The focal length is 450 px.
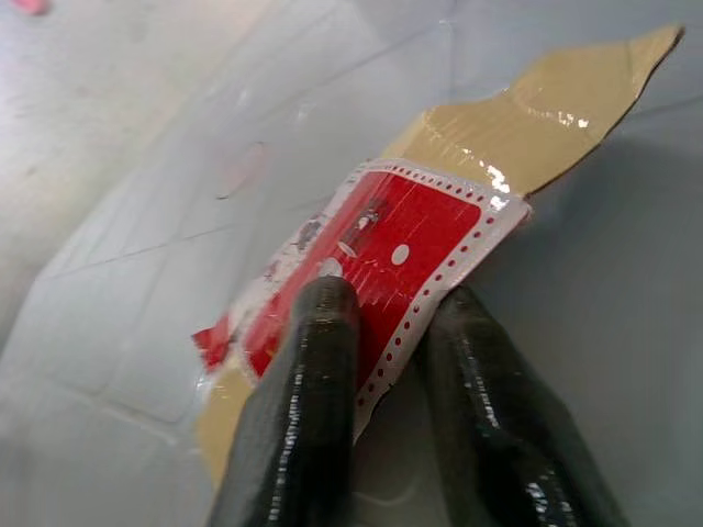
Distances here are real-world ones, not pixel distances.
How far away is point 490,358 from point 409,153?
2.85 inches

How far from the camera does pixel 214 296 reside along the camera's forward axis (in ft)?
0.66

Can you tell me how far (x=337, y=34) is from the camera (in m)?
0.29

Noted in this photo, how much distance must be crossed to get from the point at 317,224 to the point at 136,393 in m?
0.12

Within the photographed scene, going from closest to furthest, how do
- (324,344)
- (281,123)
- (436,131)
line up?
1. (324,344)
2. (436,131)
3. (281,123)

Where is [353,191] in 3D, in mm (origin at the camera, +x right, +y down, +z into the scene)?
(-1, -22, 140)

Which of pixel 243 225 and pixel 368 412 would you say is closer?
pixel 368 412

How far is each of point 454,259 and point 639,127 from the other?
48mm

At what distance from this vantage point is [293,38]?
0.36 metres

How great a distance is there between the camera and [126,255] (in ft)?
1.16

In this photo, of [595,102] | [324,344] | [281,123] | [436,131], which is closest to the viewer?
[324,344]

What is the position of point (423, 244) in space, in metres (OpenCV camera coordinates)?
(0.015, -0.004, 0.095)

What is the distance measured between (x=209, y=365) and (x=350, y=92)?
0.14 metres

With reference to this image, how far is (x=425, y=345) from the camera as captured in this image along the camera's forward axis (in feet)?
0.27

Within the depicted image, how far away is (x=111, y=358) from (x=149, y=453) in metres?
0.11

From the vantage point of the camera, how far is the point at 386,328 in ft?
0.29

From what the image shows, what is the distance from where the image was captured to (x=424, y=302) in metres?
0.09

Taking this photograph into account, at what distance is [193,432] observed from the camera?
15.1 cm

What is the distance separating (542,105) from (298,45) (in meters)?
0.28

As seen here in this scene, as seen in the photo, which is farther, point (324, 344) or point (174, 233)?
point (174, 233)

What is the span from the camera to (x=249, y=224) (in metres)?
0.22

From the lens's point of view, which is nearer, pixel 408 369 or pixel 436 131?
pixel 408 369

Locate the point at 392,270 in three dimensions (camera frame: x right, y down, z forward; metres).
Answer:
(0.008, 0.002, 0.098)
